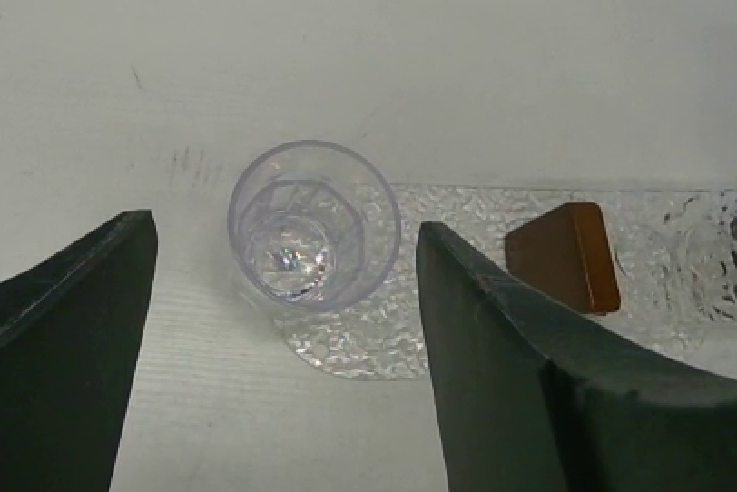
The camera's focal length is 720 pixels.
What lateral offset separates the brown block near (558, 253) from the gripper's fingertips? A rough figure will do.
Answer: 14 cm right
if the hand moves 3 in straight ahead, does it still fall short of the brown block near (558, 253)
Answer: yes
